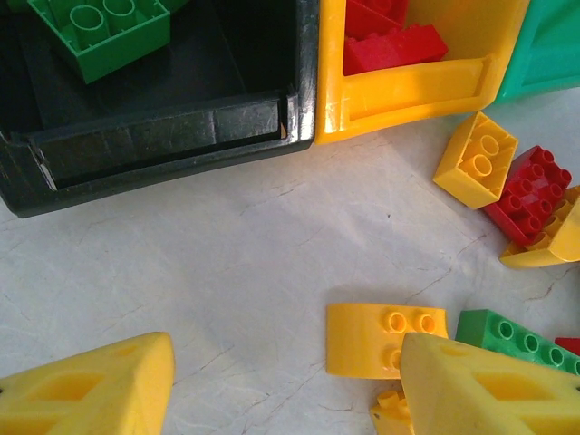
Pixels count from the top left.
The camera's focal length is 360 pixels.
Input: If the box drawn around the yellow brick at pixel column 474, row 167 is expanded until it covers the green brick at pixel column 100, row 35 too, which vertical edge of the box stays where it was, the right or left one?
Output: Right
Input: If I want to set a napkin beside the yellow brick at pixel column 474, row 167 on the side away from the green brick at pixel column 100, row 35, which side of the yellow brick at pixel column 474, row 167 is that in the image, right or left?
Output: Right
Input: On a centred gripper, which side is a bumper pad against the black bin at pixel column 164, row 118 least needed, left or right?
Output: Right
